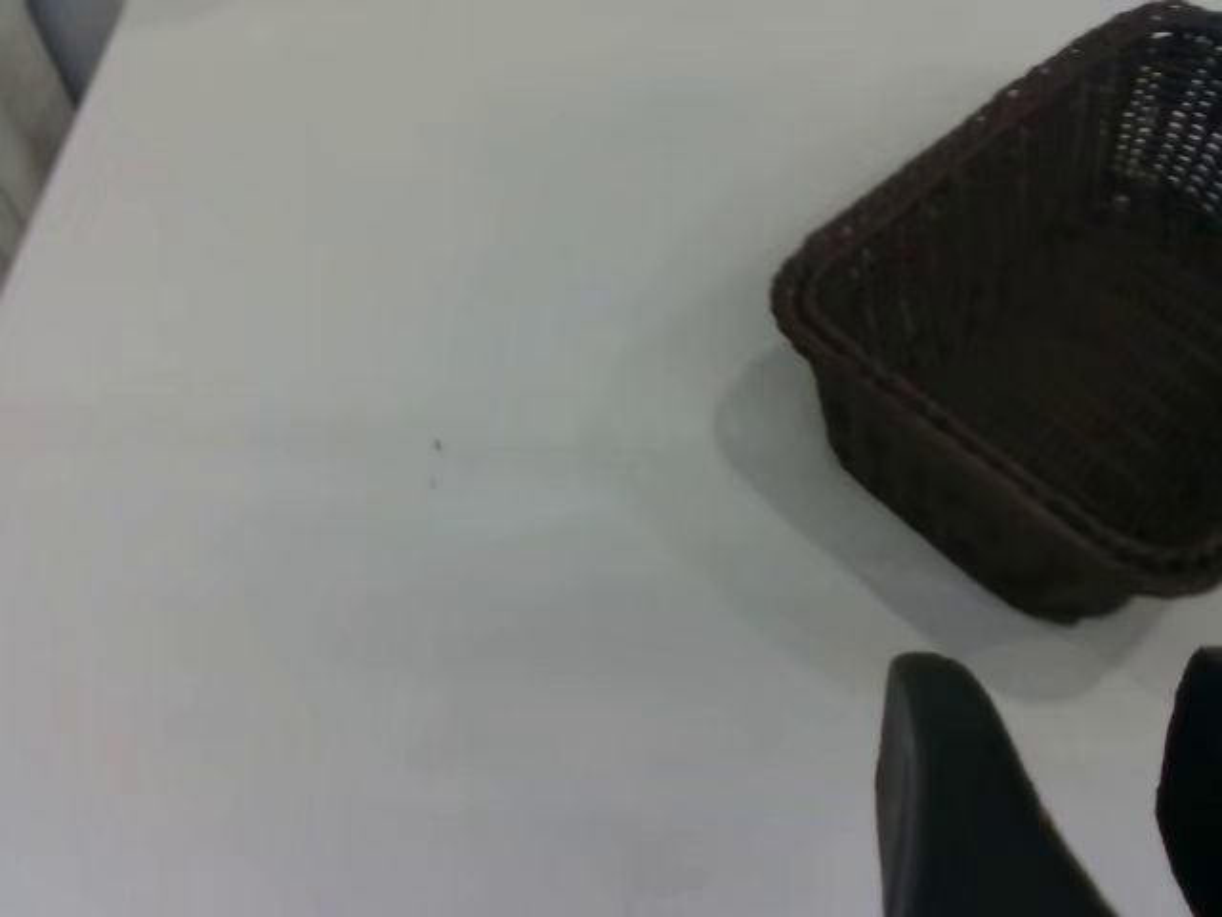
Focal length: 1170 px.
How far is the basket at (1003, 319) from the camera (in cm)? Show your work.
True span: about 21.2 cm
Opposite edges: (997, 96), (997, 593)
Span in the image = 593 - 96 = 497 px
Distance from the camera = focal length * true span / span in the image = 1170 * 21.2 / 497 = 49.9 cm
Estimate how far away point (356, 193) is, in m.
0.602
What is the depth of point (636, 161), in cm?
62.4
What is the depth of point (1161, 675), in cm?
47.1
